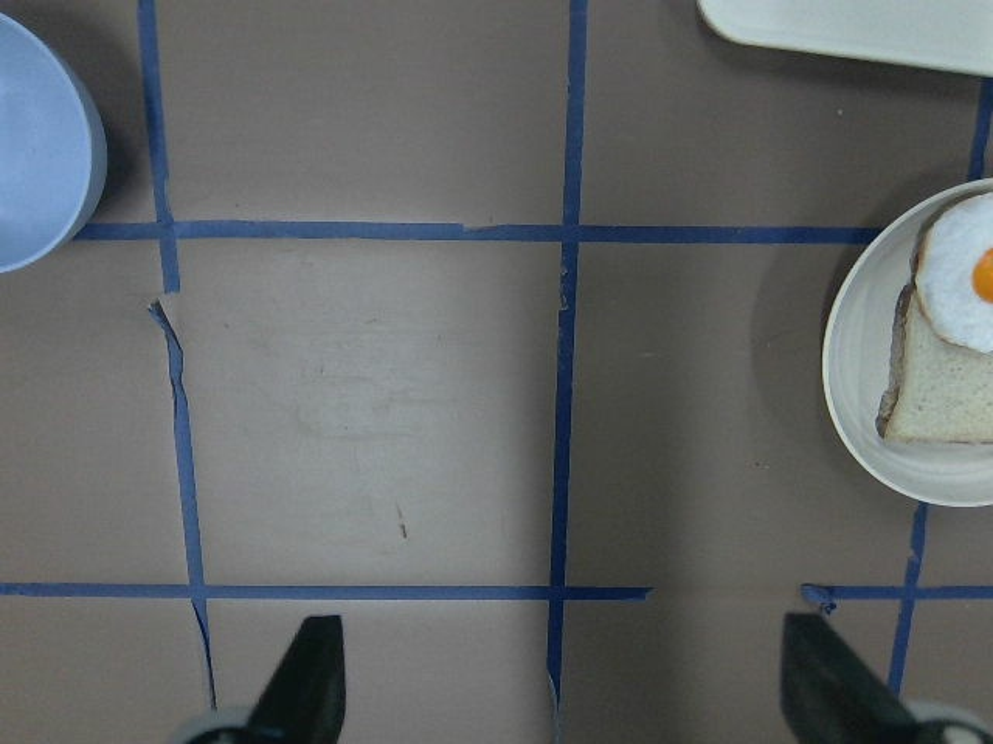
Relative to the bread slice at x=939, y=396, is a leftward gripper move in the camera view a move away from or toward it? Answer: away from
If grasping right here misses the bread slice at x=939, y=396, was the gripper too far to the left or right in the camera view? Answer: left
